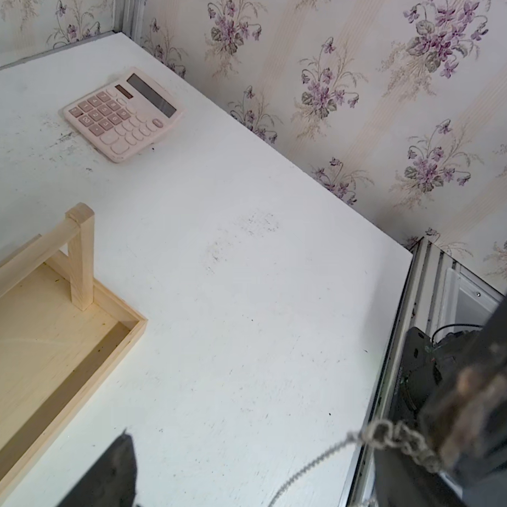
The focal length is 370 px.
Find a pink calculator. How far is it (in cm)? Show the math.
Position in the image: (124, 115)
Opposite edges: (86, 138), (166, 92)
Span in the image = √((166 − 86)² + (138 − 92)²) = 92 px
Physical span ≈ 14.9 cm
Distance from the camera = focal length × physical span / span in the image = 370 × 14.9 / 92 = 59.9 cm
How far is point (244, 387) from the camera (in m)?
0.435
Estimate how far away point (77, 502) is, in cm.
7.1
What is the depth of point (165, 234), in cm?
51.0
